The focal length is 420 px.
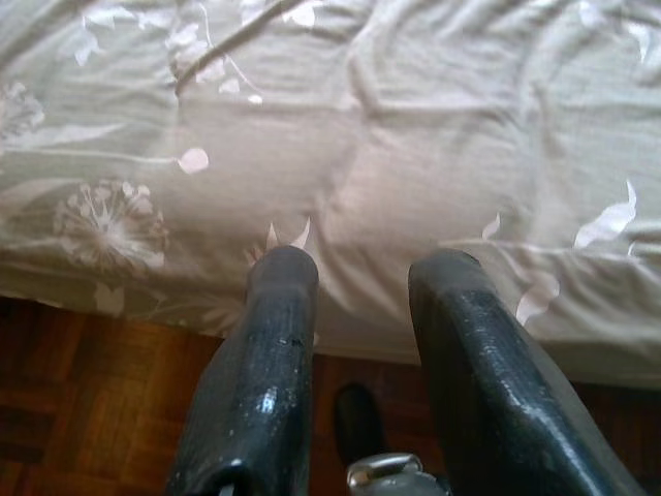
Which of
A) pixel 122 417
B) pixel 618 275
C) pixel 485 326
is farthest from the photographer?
pixel 122 417

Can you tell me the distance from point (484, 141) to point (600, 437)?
29.2cm

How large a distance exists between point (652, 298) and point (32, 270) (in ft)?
1.541

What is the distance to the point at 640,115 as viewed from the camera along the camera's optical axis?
1.044 ft

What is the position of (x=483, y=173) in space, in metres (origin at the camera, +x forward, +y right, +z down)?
(0.308, 0.115, -0.056)

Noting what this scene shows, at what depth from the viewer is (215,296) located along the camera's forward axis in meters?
0.339

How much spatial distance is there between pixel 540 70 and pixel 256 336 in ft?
1.166

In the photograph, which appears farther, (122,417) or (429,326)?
(122,417)

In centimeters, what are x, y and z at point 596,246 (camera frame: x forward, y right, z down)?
(29.6, 19.2, -0.1)

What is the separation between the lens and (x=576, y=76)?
1.073 feet

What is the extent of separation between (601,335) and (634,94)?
0.190 metres

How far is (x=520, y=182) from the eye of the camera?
12.08 inches

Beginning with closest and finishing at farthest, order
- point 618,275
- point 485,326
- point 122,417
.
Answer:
point 485,326 → point 618,275 → point 122,417

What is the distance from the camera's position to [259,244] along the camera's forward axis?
30.2 centimetres

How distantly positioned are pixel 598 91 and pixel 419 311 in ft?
1.087

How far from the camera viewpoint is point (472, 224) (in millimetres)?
301

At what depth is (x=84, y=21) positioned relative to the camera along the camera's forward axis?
0.328 metres

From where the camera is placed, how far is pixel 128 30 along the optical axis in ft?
1.080

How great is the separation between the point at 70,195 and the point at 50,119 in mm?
61

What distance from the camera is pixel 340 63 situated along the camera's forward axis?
1.075 ft

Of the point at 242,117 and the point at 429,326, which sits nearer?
the point at 429,326

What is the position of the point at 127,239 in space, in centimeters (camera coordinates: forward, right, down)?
(30.9, -15.0, -0.6)

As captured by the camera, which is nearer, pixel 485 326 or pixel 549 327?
pixel 485 326
